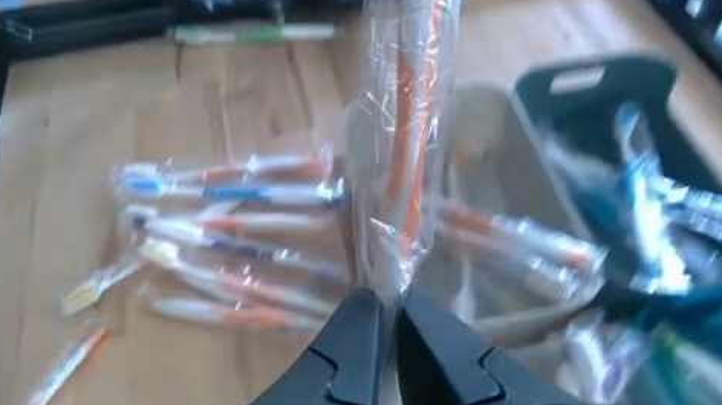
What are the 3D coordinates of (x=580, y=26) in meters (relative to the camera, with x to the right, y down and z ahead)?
(0.244, -0.196, 0.564)

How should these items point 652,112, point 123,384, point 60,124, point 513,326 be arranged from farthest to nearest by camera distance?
point 60,124
point 652,112
point 123,384
point 513,326

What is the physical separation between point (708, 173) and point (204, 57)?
48.5 cm

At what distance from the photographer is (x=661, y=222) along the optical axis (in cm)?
35.1

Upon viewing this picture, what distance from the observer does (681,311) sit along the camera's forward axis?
325 millimetres

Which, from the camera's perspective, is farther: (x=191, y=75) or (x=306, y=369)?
(x=191, y=75)

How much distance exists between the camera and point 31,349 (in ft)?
1.182

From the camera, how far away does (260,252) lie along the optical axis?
398 mm

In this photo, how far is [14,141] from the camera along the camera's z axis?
18.70 inches

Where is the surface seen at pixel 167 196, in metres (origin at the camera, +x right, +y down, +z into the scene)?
(-0.170, -0.005, 0.428)

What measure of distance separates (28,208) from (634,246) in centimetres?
49.7

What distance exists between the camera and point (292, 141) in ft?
1.557

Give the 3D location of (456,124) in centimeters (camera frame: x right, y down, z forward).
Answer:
(8.0, -6.6, 42.4)

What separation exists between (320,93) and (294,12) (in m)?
0.127

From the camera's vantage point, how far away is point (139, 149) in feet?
1.541

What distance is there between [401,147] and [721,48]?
581 mm

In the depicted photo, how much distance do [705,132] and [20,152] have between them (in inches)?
25.89

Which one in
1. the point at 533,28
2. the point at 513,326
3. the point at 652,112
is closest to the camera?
the point at 513,326

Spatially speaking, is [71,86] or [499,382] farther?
[71,86]

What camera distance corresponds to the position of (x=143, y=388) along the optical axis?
0.346m

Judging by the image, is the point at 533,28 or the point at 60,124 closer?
the point at 60,124

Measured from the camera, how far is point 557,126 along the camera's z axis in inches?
17.57

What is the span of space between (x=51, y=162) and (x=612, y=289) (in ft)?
1.596
